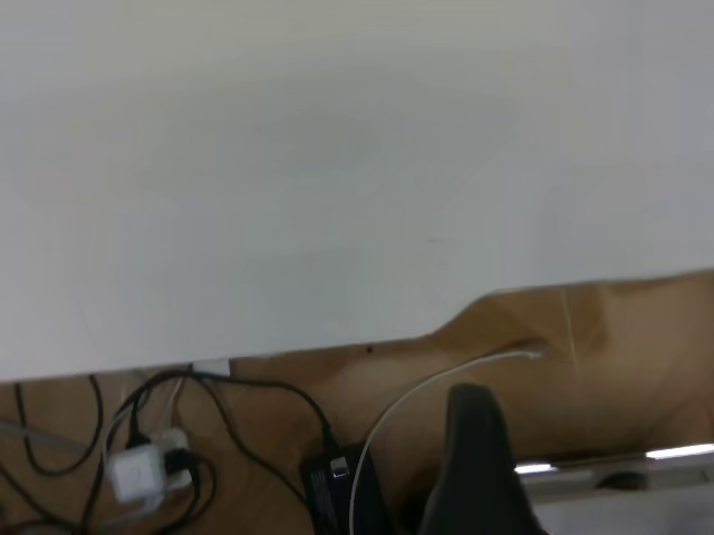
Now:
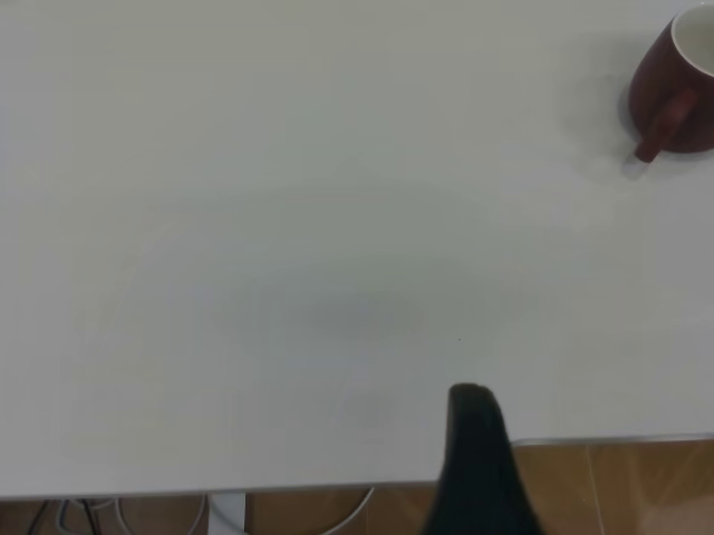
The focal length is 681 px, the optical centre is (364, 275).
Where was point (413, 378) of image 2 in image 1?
[383, 234]
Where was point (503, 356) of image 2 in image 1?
[478, 203]
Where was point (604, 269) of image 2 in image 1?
[588, 94]
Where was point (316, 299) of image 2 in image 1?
[270, 152]
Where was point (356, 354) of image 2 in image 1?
[320, 213]
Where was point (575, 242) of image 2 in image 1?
[557, 64]
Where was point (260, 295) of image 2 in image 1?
[207, 152]
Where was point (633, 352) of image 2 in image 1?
[615, 188]
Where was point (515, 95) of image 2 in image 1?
out of view
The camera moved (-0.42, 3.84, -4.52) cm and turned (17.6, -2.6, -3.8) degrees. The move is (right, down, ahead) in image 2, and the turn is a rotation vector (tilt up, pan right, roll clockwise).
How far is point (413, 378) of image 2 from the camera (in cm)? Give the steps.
Same point in image 1: (383, 234)
Lens distortion: small
Without the rotation = (383, 234) rotated by (-17.6, 2.6, 3.8) degrees = (411, 449)
Disparity in y = 449 − 378 = 71 px
Pixels from centre = 449 − 275 = 174 px
Depth = (focal length × move down − pixels from centre × move ahead) / disparity = (681 × 3.84 − 174 × (-4.52)) / 71 = (2615.04 − (-786.48)) / 71 = 3401.52 / 71 = 47.9 cm
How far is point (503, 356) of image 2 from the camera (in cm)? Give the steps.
Same point in image 1: (478, 203)
Lens distortion: small
Without the rotation = (478, 203) rotated by (-17.6, 2.6, 3.8) degrees = (510, 424)
Disparity in y = 424 − 356 = 68 px
Pixels from centre = 424 − 275 = 149 px
Depth = (focal length × move down − pixels from centre × move ahead) / disparity = (681 × 3.84 − 149 × (-4.52)) / 68 = (2615.04 − (-673.48)) / 68 = 3288.52 / 68 = 48.4 cm
